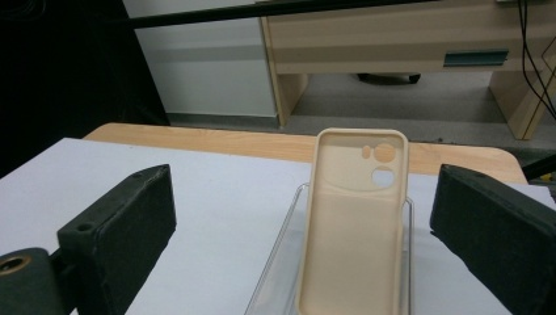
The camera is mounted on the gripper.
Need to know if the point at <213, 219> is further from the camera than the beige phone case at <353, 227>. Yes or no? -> Yes
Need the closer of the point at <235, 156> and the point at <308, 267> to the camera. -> The point at <308, 267>
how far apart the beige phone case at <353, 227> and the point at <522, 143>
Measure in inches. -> Approx. 57.8 inches
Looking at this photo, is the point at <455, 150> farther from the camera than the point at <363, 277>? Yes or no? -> Yes
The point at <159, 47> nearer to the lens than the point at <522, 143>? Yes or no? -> No
